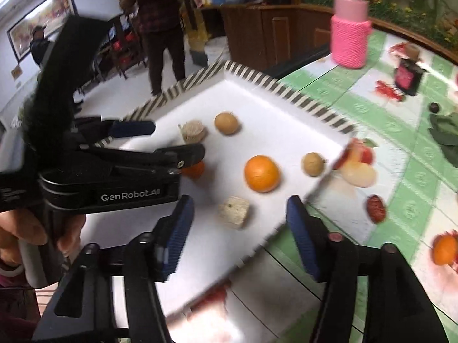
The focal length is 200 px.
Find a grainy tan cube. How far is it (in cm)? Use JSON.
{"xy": [234, 210], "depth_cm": 15.5}
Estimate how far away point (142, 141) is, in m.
0.246
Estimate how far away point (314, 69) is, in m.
0.337
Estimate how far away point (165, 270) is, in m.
0.062
